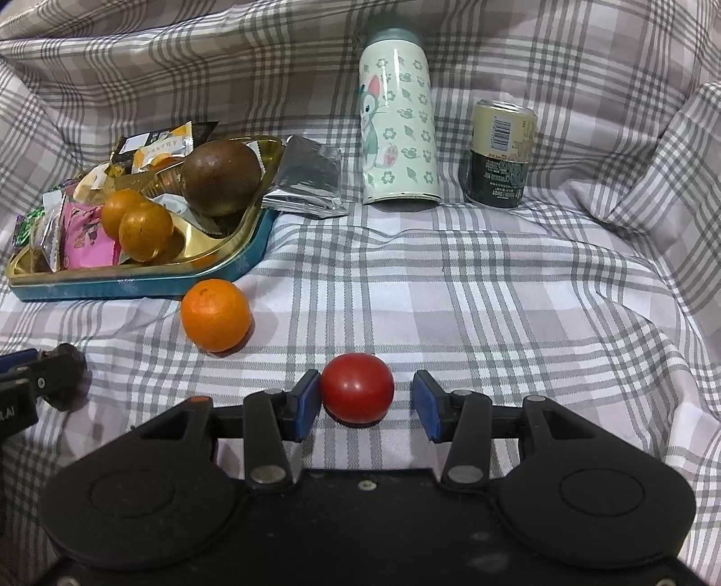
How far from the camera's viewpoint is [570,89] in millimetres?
222

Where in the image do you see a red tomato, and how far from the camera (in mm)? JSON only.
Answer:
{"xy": [356, 388], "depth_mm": 138}

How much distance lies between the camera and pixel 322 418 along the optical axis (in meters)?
0.153

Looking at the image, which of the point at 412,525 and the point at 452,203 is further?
the point at 452,203

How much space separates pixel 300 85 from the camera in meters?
0.303

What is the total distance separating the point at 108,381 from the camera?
0.502ft

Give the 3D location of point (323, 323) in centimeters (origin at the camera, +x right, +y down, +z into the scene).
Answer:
(-2.7, 1.6, 19.2)

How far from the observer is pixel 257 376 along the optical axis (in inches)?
6.60

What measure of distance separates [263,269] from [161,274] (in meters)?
0.068

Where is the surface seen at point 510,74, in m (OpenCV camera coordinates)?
(0.132, -0.207, 0.244)

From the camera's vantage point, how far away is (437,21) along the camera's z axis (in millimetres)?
238

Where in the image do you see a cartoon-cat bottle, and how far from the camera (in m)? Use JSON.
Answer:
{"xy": [399, 121], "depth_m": 0.236}

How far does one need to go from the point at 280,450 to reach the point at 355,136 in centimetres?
32.4

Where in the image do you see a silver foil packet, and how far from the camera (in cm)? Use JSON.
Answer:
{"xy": [309, 178], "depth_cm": 25.7}

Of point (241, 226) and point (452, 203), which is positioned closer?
point (241, 226)

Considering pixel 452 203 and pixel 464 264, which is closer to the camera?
pixel 464 264

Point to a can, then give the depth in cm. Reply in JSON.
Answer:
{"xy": [503, 153], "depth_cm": 24.7}

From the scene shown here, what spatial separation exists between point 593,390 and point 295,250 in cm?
20.3

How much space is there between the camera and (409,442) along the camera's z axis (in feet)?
0.479

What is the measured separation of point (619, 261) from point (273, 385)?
0.248 meters

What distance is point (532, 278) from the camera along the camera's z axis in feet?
0.709
